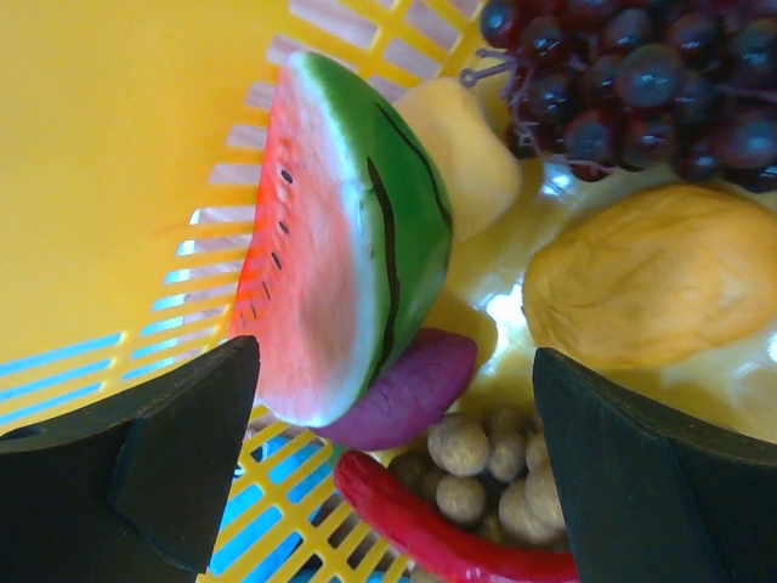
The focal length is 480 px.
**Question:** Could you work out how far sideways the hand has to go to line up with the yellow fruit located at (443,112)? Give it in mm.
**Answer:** 16mm right

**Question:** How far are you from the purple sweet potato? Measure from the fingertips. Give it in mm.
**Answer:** 70mm

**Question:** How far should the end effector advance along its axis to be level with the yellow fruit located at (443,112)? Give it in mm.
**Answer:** 80mm

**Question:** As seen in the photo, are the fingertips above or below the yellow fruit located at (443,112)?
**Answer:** below

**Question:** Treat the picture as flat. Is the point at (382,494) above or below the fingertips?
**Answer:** below

